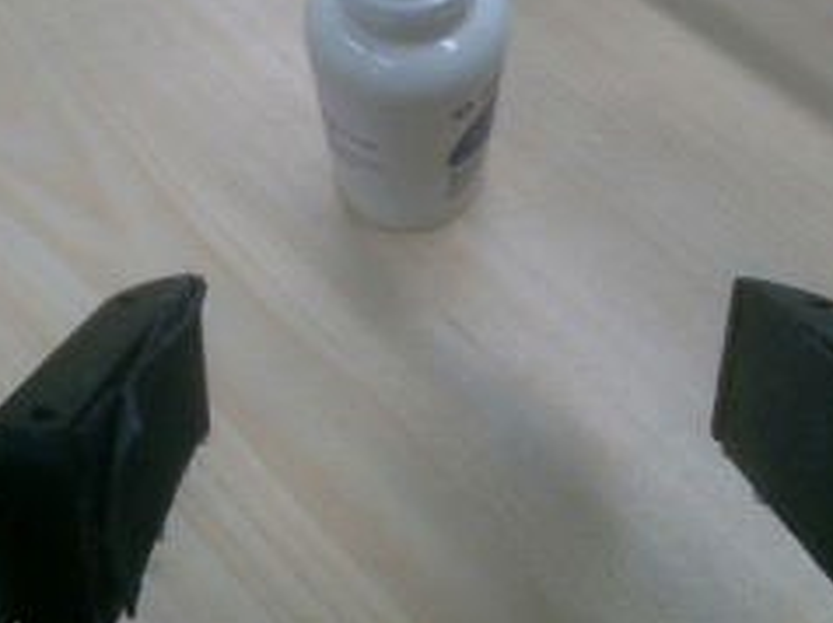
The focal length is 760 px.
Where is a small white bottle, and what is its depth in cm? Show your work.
Location: (407, 43)
Opposite edges: (306, 40), (505, 40)
Apparent size = 505 - 306 = 199 px
Real size ≈ 3.0 cm
Depth = focal length · real size / apparent size = 760 · 3.0 / 199 = 11.5 cm
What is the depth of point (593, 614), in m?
0.129
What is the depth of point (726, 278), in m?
0.147
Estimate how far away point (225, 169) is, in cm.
15.7
